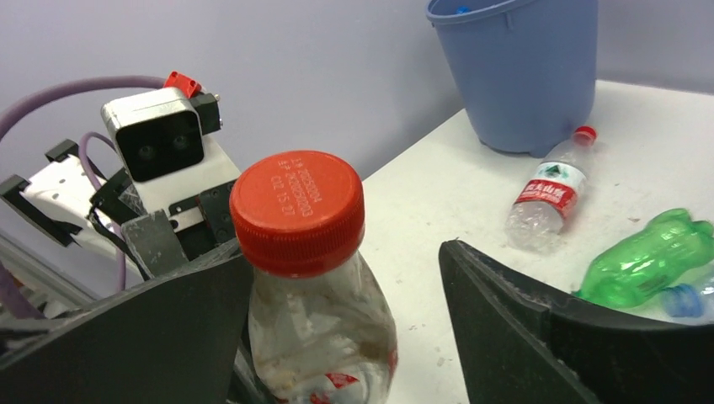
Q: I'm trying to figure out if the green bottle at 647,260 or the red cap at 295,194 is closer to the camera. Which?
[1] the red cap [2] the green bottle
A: [1]
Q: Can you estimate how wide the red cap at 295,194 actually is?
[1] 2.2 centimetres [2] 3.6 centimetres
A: [2]
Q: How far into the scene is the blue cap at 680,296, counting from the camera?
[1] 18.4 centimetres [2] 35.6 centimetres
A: [2]
